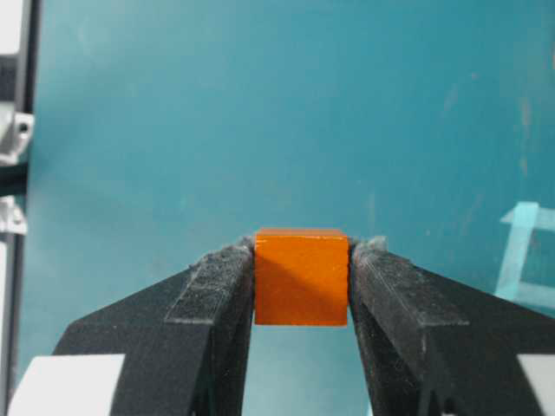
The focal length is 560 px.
Q1. Give a pixel on the orange block, and its distance along the optical axis in cm. (Use "skip" if it's out of view.)
A1. (x=302, y=275), 14 centimetres

Q2. Where along the depth axis is point (x=85, y=280), counting from the camera (cm)? A rough figure will do.
A2. approximately 36 centimetres

Q3. Estimate the camera's range to point (x=329, y=361). Give it in cm. A rough figure will do.
A3. approximately 36 centimetres

